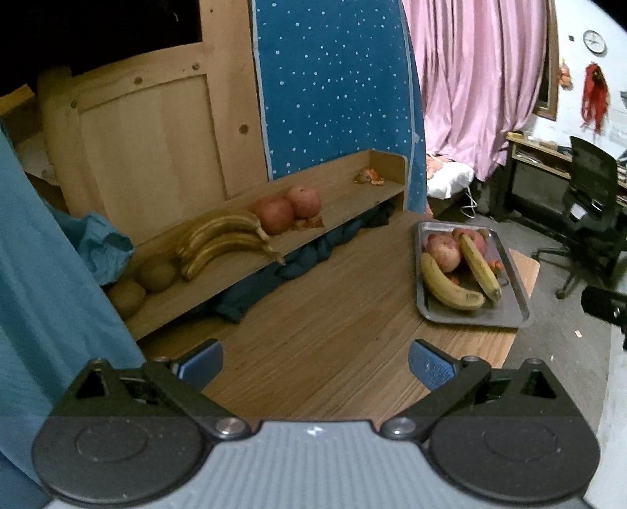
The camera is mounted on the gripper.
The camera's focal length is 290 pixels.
Which has the larger distance to the camera, point column 326, row 281 or point column 507, row 216?

Point column 507, row 216.

Depth reading at point column 366, row 107? A rough figure will do.

603 mm.

Depth-wise, how much farther is point column 527, row 73 than point column 394, row 87? A rough figure will do.

797 mm.

In the actual world, point column 394, row 87 is how far from point column 241, row 340? A rough figure will do.

654 mm.

Less than 300 mm between the lens and point column 508, row 281?

Nope.

What's the depth of point column 241, row 340 in this frame? A rough figure will do.

403 mm.

Please estimate how far point column 326, row 281 lies from point column 527, row 73. A rough figure will do.

2417 mm.

how far away is point column 508, row 281 from point column 507, row 216
A rough figure will do.

2088 mm.

